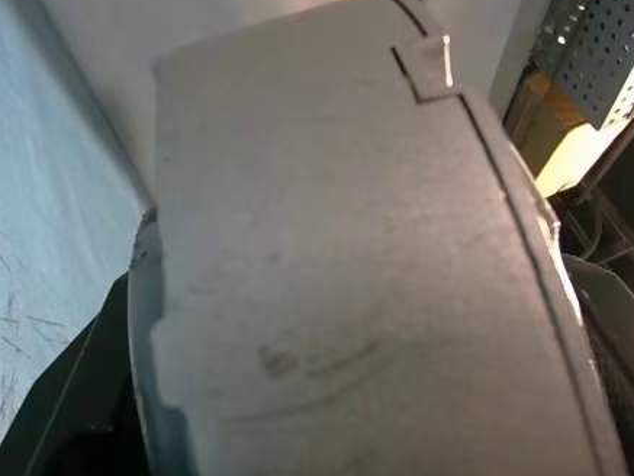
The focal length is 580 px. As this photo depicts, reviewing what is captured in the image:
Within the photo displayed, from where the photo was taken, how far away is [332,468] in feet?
0.19

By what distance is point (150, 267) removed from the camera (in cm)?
6.6

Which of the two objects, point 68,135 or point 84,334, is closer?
point 84,334

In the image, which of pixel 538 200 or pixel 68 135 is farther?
pixel 68 135

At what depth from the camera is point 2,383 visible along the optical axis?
22.1 cm

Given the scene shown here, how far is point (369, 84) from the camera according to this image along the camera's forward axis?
0.228 feet

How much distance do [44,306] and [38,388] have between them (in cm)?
25.1

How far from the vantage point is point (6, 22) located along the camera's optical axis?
0.44 meters

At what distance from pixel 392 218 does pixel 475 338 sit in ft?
0.05

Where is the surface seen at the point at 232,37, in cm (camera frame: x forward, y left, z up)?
(7.9, 1.2, 2.8)

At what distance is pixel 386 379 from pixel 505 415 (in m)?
0.01

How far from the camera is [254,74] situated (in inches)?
2.88

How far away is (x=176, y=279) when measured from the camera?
0.204 feet

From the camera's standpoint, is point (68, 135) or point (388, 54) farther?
point (68, 135)

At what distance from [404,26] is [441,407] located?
0.154ft

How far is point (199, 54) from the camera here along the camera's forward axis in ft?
0.26

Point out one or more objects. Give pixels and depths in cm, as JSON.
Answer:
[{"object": "housing", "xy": [359, 298], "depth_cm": 6.1}]

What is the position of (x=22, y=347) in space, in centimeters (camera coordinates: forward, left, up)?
(25.2, 13.2, -4.9)
